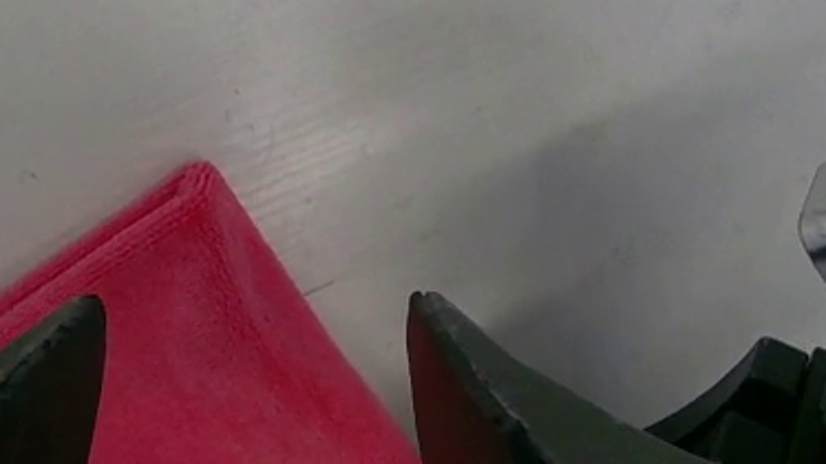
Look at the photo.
In the direction the gripper is pointing, how far off is the red cloth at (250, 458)? Give it in cm.
Answer: Approximately 1.1 cm.
Which way, and how far, should the hand shift sideways to be centered on the red cloth? Give it in cm.
Answer: 0.6 cm left.
